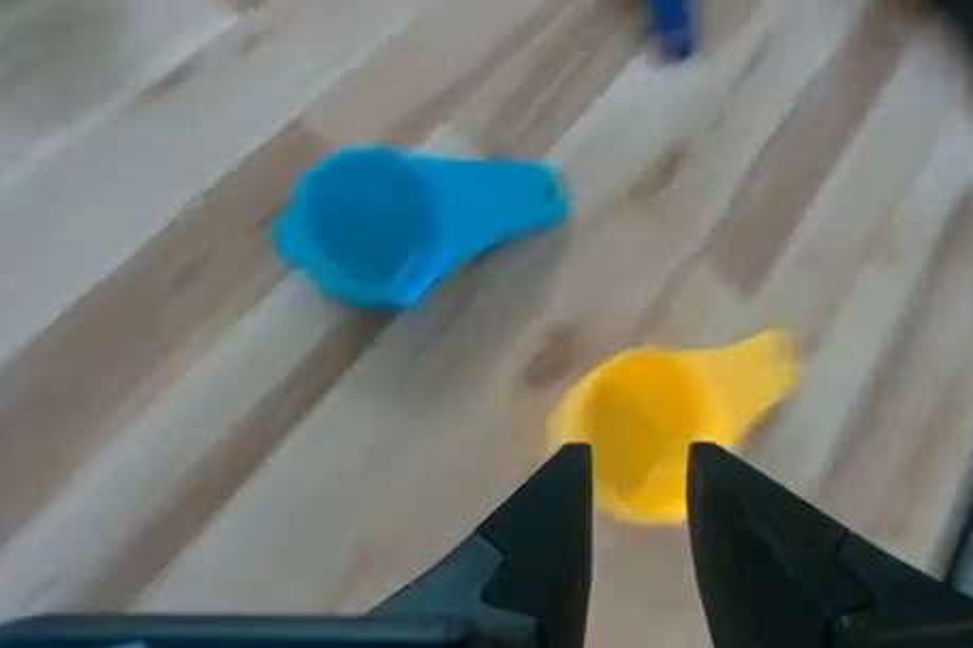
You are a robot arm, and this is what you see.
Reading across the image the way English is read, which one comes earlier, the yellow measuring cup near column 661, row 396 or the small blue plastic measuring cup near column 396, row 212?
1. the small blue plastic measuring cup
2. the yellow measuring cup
1.
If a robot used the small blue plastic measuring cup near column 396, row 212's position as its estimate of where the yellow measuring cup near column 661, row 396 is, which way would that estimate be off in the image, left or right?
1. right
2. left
2.
